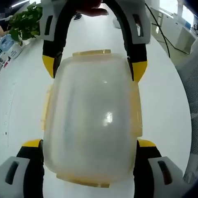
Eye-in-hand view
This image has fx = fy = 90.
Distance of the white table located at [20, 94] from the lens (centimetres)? About 20.5 centimetres.
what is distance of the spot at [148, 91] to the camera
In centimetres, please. About 16.7 centimetres.
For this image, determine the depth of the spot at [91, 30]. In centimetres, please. About 28.4 centimetres.
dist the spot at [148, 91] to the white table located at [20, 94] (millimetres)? About 374 millimetres.
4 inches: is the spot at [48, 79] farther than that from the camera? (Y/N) Y.
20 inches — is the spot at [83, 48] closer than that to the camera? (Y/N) Y.
